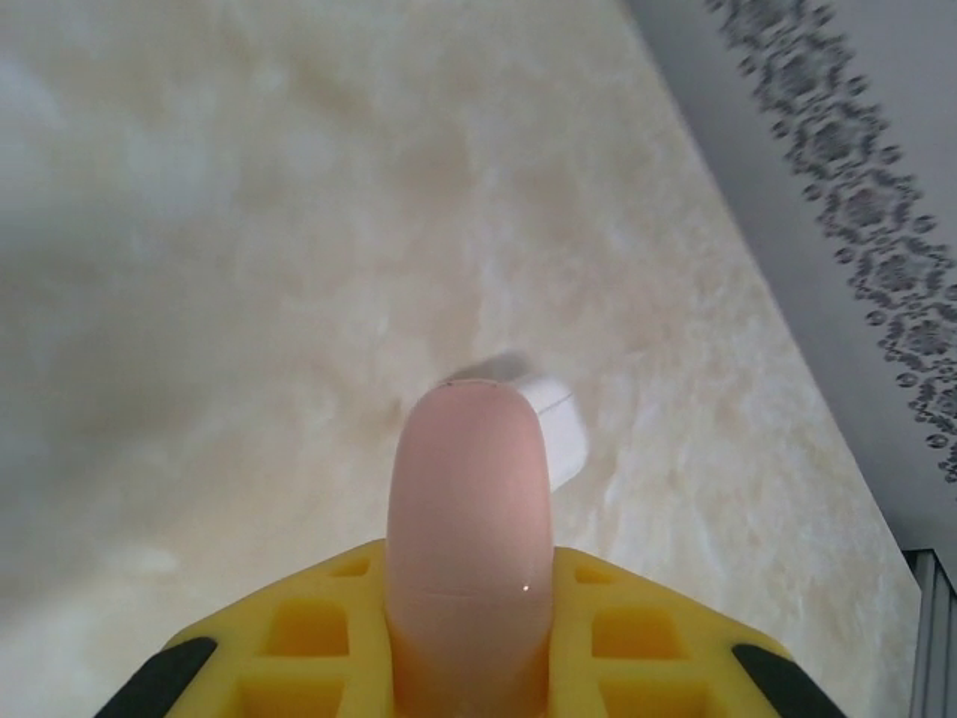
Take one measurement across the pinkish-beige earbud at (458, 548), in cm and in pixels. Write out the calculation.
Actual size ≈ 2.0 cm
Opposite edges: (386, 548), (552, 548)
Size in the image = 552 - 386 = 166 px
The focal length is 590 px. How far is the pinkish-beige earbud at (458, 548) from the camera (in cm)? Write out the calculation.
Depth = focal length × actual size / size in the image = 590 × 2.0 / 166 = 7.1 cm
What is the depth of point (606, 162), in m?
0.360
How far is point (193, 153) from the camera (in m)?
0.184
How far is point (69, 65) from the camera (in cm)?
16.8
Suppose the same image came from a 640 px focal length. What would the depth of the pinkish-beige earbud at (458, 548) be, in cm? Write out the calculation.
Depth = focal length × actual size / size in the image = 640 × 2.0 / 166 = 7.7 cm
